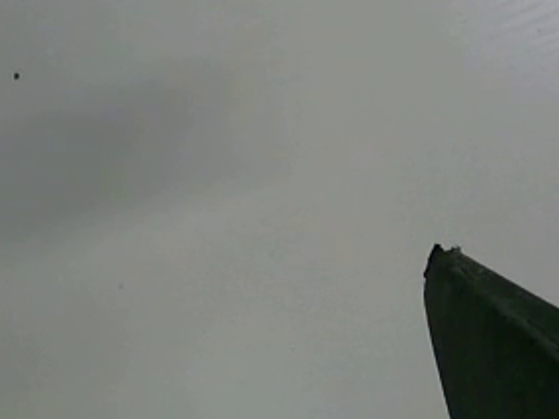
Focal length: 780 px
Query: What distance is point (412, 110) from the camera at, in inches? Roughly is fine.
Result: Somewhere near 11 inches.
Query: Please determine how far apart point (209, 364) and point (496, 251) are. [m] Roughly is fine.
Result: ~0.13 metres
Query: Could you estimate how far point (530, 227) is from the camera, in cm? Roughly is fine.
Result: The depth is 31 centimetres.
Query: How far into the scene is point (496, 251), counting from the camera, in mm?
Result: It's 319 millimetres away.
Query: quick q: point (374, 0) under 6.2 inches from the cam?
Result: No
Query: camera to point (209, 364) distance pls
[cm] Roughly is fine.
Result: 35 centimetres, roughly.
